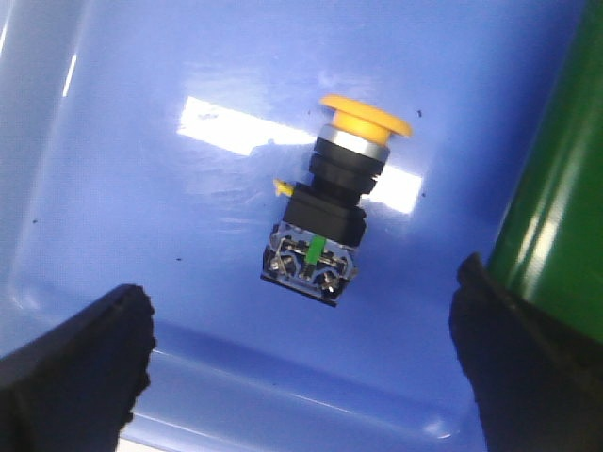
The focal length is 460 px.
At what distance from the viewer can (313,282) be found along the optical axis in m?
0.188

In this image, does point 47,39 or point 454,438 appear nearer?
point 47,39

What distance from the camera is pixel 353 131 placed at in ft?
0.590

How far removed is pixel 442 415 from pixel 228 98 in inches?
7.03

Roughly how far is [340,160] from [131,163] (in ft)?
0.316

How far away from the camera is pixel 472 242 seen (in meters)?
0.212

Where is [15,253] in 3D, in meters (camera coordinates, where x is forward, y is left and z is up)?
(0.211, 0.130, -0.022)

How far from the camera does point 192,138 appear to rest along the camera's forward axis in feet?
0.684

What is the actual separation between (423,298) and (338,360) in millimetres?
49

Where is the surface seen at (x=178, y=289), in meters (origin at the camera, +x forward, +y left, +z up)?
(0.215, 0.058, -0.039)

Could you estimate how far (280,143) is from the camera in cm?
20.9

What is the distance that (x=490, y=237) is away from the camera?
212mm

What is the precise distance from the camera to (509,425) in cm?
9.3

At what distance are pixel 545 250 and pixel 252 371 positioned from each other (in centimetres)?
14.0

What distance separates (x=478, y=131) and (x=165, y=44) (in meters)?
0.144

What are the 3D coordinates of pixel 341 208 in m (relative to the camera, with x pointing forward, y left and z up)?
(0.184, -0.016, -0.001)

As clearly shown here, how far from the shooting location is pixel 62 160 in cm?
20.9

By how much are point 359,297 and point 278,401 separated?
62mm

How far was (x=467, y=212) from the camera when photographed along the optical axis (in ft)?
0.693

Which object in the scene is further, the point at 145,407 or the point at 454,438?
the point at 454,438

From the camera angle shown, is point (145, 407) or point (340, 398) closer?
point (145, 407)
